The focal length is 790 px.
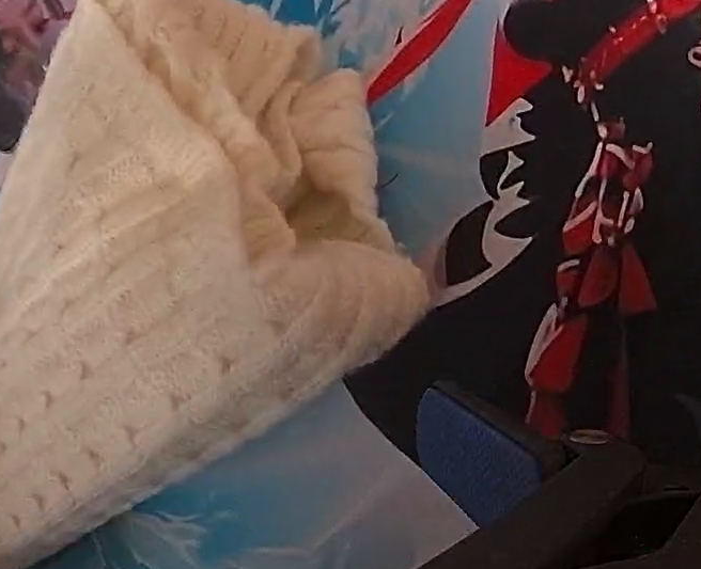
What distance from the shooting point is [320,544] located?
0.638ft

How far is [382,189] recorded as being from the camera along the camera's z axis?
0.722ft

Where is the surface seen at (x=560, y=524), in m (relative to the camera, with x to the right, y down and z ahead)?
(0.023, 0.025, 0.079)

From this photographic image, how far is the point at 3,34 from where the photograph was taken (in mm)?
398

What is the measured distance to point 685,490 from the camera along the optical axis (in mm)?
87

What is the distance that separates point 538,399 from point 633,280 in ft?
0.10

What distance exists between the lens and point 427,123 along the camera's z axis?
214 mm

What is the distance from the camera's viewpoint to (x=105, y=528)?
0.25 metres

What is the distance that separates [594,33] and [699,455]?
101 mm

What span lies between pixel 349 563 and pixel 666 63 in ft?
0.44

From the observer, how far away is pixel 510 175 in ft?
0.62

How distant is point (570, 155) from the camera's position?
0.18 m

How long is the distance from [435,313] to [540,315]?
30 millimetres

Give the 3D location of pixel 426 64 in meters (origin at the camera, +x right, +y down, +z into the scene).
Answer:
(0.023, -0.061, 0.221)

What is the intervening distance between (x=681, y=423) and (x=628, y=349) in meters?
0.02

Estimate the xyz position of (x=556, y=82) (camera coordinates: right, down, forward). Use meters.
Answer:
(0.052, -0.047, 0.186)

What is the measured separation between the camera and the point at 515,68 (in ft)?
0.64
